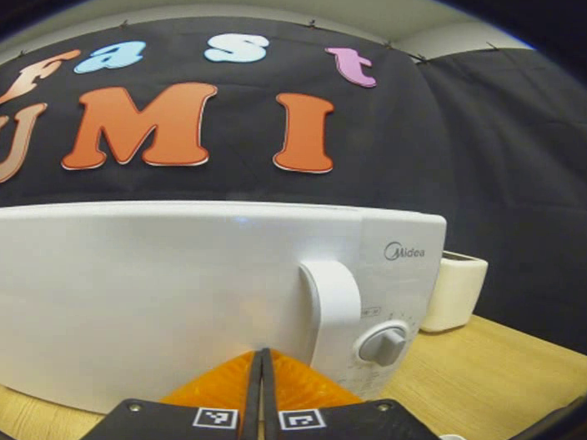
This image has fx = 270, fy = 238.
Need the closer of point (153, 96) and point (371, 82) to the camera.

Point (153, 96)

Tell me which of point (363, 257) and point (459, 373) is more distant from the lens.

Point (459, 373)

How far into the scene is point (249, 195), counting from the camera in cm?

67.6 centimetres

